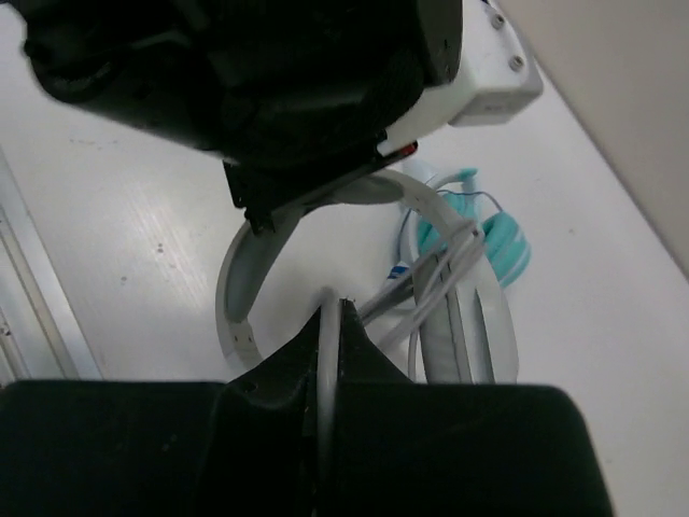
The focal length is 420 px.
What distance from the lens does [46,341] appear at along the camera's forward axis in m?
0.339

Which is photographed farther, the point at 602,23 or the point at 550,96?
the point at 550,96

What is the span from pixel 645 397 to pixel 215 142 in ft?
1.909

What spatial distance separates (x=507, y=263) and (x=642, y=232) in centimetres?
32.3

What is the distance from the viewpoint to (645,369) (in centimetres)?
52.2

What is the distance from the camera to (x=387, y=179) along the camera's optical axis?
27.1 centimetres

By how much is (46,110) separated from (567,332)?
1.979 feet

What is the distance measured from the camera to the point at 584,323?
0.516 metres

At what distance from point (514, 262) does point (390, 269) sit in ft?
0.414

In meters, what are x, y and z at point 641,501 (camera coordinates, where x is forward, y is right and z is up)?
(0.458, 0.315, -0.269)

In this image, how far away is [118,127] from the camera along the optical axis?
1.355ft

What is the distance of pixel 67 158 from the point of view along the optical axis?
0.388 meters

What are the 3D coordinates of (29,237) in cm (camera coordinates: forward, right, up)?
(36.0, -27.9, 1.5)

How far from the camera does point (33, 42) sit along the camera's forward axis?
103mm

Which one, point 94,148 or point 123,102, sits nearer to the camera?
point 123,102

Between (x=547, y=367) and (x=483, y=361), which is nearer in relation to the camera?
(x=483, y=361)

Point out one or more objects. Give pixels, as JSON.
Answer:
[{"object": "thin cable", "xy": [439, 294]}]

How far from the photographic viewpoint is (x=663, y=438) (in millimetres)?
496
